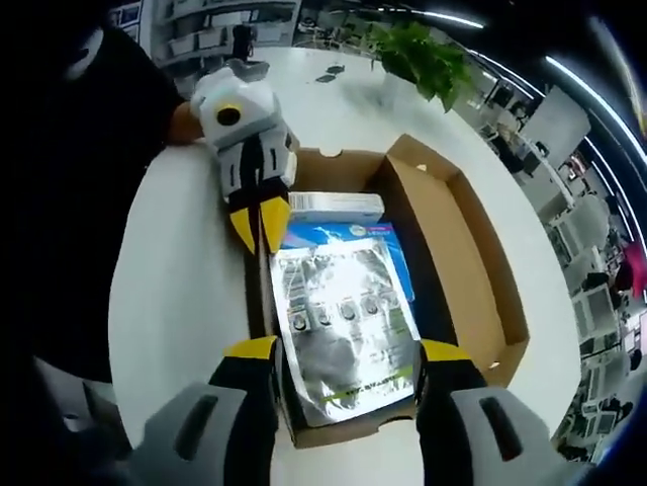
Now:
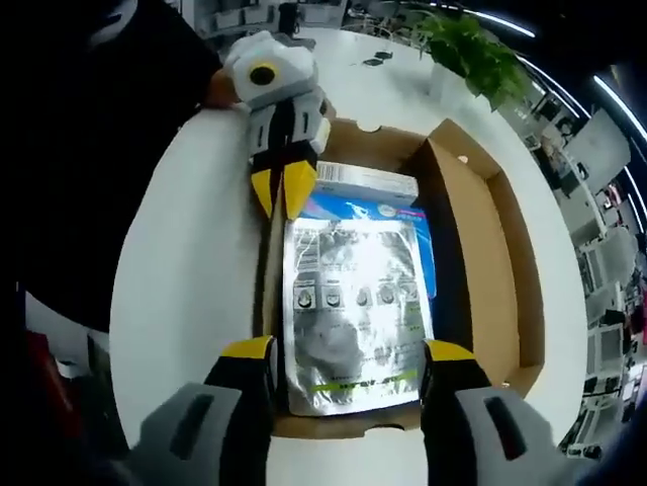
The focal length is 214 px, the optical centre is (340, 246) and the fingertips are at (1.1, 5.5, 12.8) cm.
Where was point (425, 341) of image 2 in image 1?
[419, 344]
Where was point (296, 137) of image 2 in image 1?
[267, 174]
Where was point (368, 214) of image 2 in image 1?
[341, 236]
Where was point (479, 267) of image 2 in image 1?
[450, 266]
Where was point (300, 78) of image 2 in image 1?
[264, 115]
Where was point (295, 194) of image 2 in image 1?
[274, 230]
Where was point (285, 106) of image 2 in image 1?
[252, 143]
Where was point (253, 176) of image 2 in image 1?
[231, 216]
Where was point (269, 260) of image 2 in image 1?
[262, 293]
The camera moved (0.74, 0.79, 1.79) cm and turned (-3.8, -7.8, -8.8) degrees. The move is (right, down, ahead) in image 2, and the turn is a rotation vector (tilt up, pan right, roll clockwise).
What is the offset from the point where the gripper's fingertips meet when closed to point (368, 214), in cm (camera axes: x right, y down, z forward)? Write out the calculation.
Match in image 1: (341, 236)
Lens distortion: too large to triangulate
Depth by eye ≈ 19.1 cm
Right of the camera = (x − centre x) × depth ÷ focal length = (368 − 340) × 19.1 ÷ 214 = 2.5 cm
Down from the camera = (y − centre y) × depth ÷ focal length = (214 − 246) × 19.1 ÷ 214 = -2.9 cm
Offset = (right, down, depth) − fingertips = (2.5, -2.9, 19.1) − (1.1, 5.5, 12.8) = (1.4, -8.4, 6.3) cm
Between the fingers? no
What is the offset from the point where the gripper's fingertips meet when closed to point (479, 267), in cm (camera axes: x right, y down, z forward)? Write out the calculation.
Match in image 1: (450, 266)
Lens distortion: too large to triangulate
Depth by eye ≈ 17.0 cm
Right of the camera ≈ 13.1 cm
Down from the camera ≈ 2.0 cm
Offset = (right, down, depth) − fingertips = (13.1, 2.0, 17.0) − (1.1, 5.5, 12.8) = (12.0, -3.5, 4.2) cm
Between the fingers? no
